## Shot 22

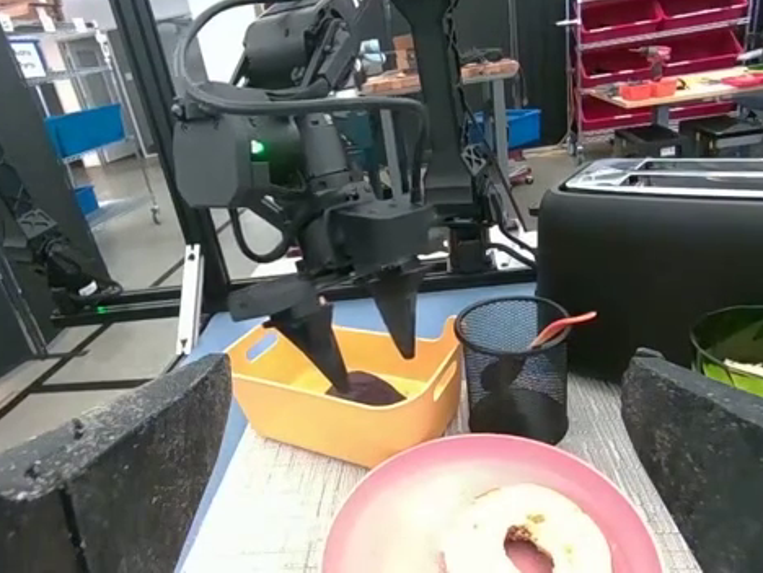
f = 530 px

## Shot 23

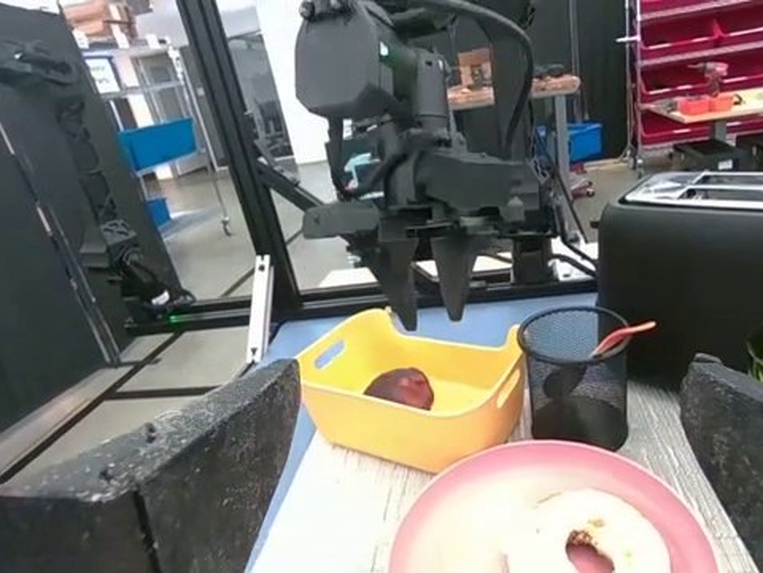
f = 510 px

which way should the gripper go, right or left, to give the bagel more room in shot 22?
left

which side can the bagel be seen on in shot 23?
right

